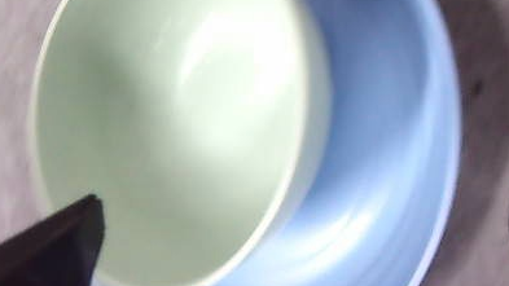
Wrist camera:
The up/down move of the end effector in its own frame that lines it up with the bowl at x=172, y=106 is 0.046 m down.
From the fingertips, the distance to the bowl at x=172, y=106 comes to 0.172 m.
